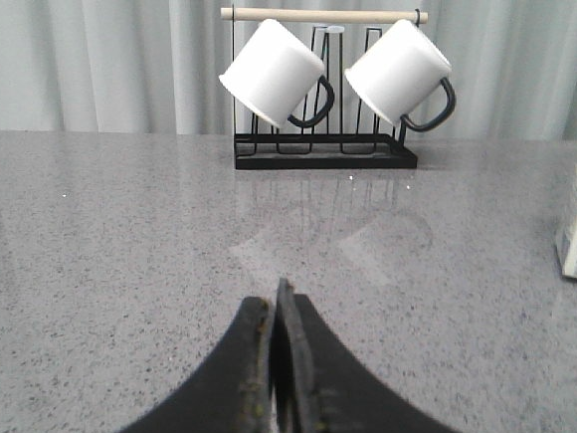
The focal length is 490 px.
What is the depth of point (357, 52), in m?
0.71
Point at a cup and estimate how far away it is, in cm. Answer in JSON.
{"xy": [275, 70], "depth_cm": 51.2}
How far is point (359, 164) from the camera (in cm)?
59.7
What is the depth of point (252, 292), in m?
0.33
